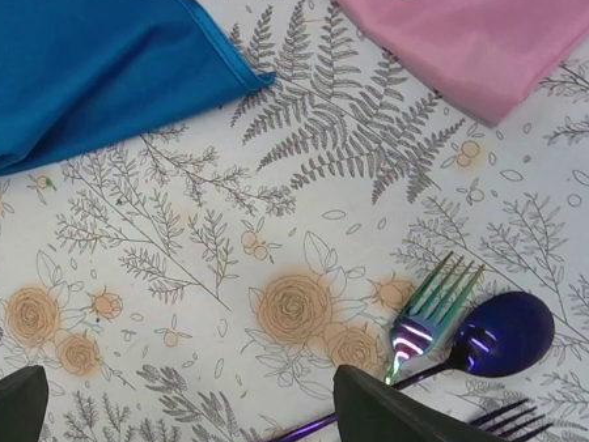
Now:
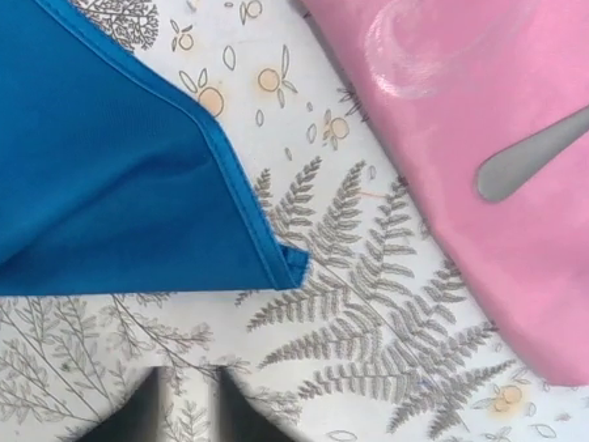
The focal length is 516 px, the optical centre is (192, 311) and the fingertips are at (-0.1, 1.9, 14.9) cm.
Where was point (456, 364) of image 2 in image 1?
[413, 133]
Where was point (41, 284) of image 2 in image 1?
[93, 136]
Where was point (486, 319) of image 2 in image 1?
[428, 90]
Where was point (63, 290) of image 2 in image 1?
[108, 138]
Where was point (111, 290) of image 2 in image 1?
[139, 131]
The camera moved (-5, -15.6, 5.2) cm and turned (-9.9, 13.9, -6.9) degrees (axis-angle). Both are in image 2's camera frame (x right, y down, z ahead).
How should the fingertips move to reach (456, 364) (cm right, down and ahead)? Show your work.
In image 1: (413, 133)
Lens distortion: small
With the camera's turn undone = (413, 133) rotated by (9.9, -13.9, 6.9) degrees = (311, 66)
Disparity in y = 66 − 364 = -298 px
Pixels from centre = 66 − 311 = -245 px
Depth = (focal length × move down − pixels from centre × move ahead) ÷ disparity = (516 × (-15.6) − (-245) × 5.2) ÷ (-298) = (-8049.6 − (-1274)) ÷ (-298) = -6775.6 ÷ (-298) = 22.7 cm
Right of the camera = (x − centre x) × depth ÷ focal length = (456 − 192) × 22.7 ÷ 516 = 11.6 cm
Down from the camera = (y − centre y) × depth ÷ focal length = (364 − 311) × 22.7 ÷ 516 = 2.3 cm
From the fingertips = (right, down, depth) − fingertips = (11.6, 2.3, 22.7) − (-0.1, 1.9, 14.9) = (11.7, 0.4, 7.8) cm
Would closing now pinch that exact spot? no
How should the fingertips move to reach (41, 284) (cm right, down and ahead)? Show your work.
In image 1: (93, 136)
Lens distortion: small
With the camera's turn undone = (93, 136) rotated by (9.9, -13.9, 6.9) degrees = (-29, -11)
Disparity in y = -11 − 284 = -295 px
Pixels from centre = -11 − 311 = -322 px
Depth = (focal length × move down − pixels from centre × move ahead) ÷ disparity = (516 × (-15.6) − (-322) × 5.2) ÷ (-295) = (-8049.6 − (-1674.4)) ÷ (-295) = -6375.2 ÷ (-295) = 21.6 cm
Right of the camera = (x − centre x) × depth ÷ focal length = (41 − 192) × 21.6 ÷ 516 = -6.3 cm
Down from the camera = (y − centre y) × depth ÷ focal length = (284 − 311) × 21.6 ÷ 516 = -1.1 cm
From the fingertips = (right, down, depth) − fingertips = (-6.3, -1.1, 21.6) − (-0.1, 1.9, 14.9) = (-6.2, -3.0, 6.7) cm
Would closing now pinch that exact spot? no
